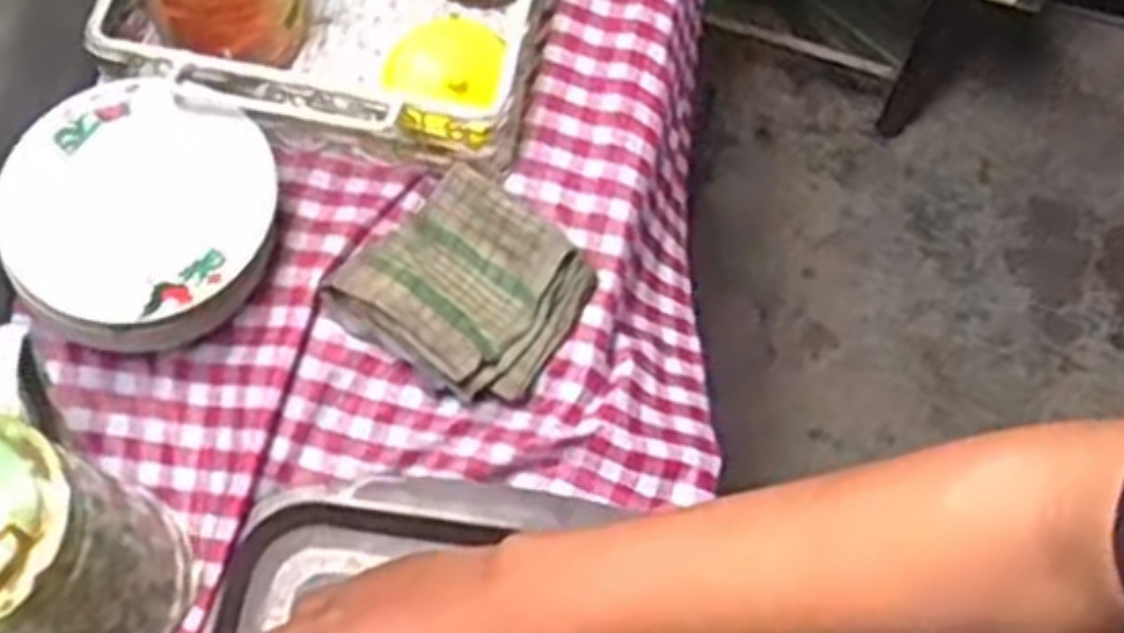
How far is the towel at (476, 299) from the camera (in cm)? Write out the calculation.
Edges: (344, 260), (529, 393)
Actual size ≈ 13.3 cm
Apparent size = sqrt((529 - 344)^2 + (393 - 260)^2) = 228 px
Focal length ≈ 1300 px
Depth = focal length * actual size / apparent size = 1300 * 13.3 / 228 = 75.8 cm
